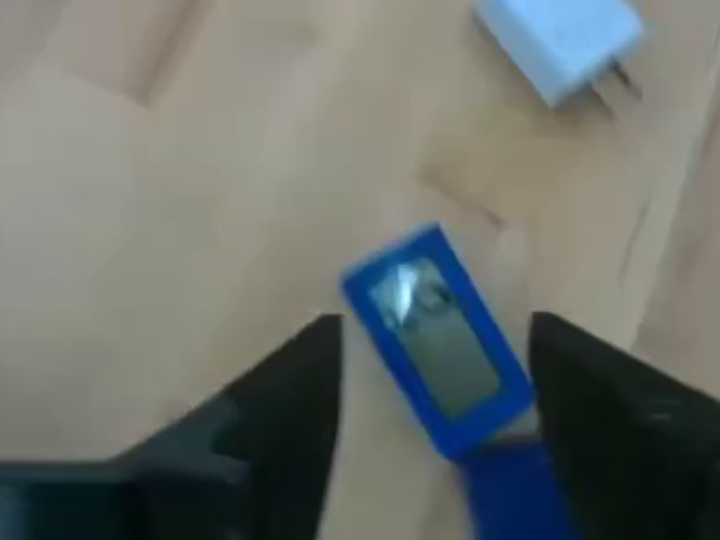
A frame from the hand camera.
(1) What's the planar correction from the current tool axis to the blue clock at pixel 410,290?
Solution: You'd move 3 millimetres to the left and 21 millimetres down.
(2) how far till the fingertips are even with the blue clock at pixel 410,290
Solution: Looks like 65 millimetres.
